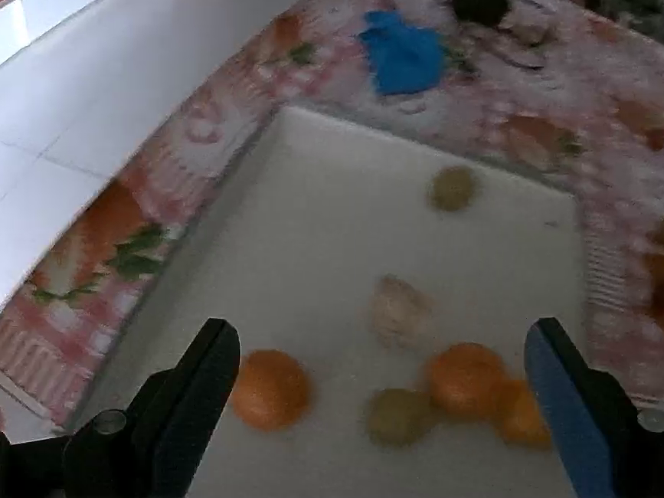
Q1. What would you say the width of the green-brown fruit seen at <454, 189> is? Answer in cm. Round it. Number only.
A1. 4

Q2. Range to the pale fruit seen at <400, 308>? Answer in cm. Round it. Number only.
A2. 22

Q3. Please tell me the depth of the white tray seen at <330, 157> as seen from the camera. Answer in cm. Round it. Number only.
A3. 32

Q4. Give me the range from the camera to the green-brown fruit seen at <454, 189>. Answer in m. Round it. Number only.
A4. 0.30

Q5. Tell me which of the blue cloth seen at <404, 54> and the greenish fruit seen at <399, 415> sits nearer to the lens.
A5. greenish fruit

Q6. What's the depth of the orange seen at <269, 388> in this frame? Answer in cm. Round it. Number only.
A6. 17

